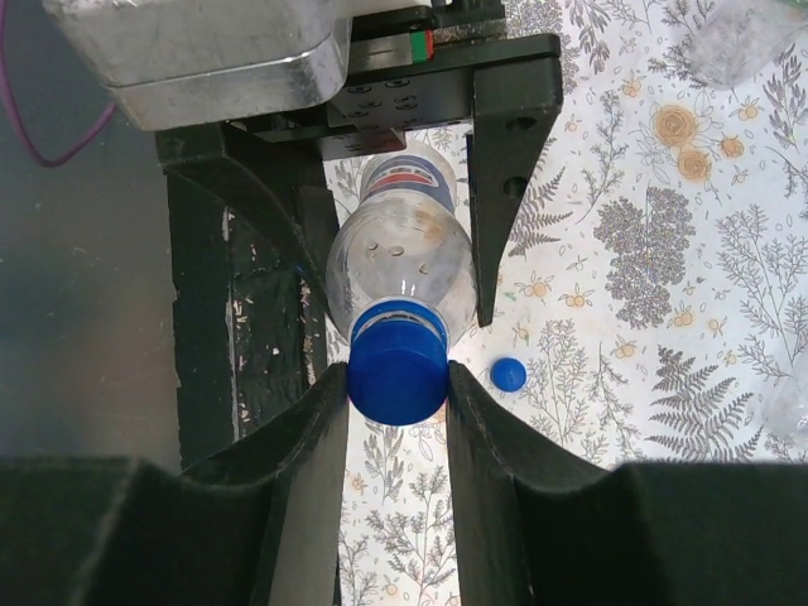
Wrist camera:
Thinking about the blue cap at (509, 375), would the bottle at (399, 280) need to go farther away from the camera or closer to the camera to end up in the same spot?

farther

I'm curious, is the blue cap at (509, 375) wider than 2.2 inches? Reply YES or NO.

NO

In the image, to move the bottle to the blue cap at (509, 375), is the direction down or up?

down

